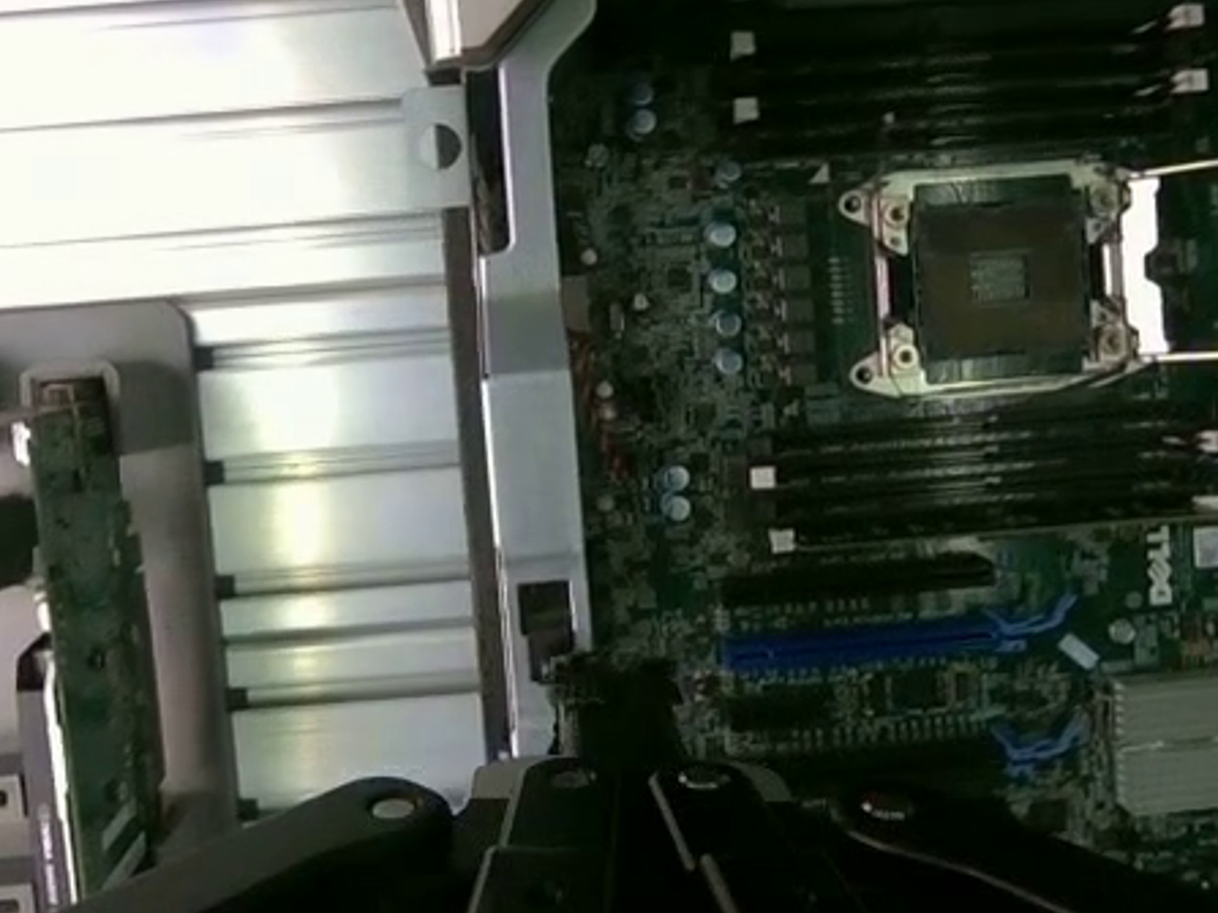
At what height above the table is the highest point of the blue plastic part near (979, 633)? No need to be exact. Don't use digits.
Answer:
three centimetres
